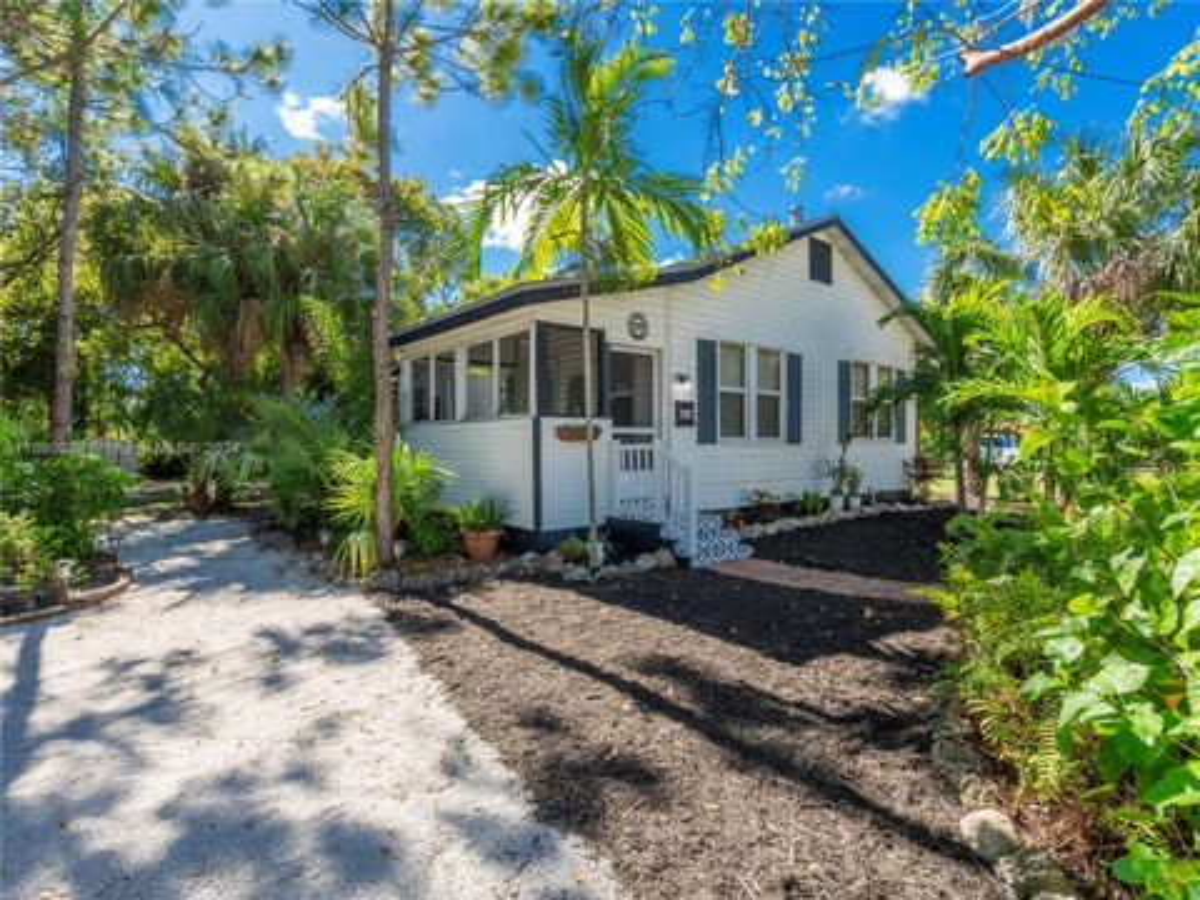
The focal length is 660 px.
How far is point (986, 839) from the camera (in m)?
2.35
